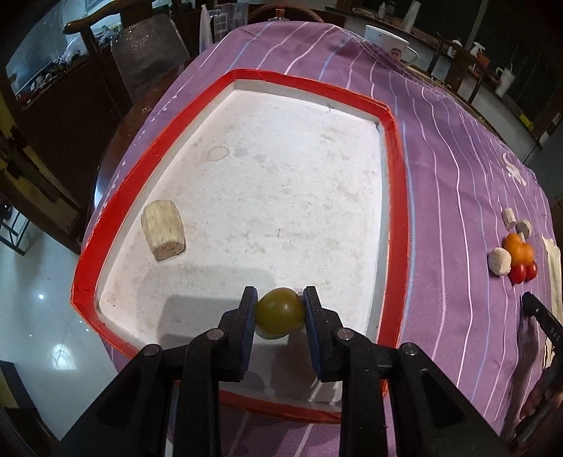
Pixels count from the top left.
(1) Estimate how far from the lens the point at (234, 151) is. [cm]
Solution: Around 18.2 cm.
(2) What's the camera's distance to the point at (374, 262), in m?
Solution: Around 0.148 m.
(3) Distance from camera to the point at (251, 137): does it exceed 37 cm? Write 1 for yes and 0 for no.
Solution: 0
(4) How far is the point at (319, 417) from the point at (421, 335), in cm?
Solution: Around 9.9 cm.
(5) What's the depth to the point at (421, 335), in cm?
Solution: Around 12.6 cm.
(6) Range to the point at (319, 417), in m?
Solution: Around 0.084 m.
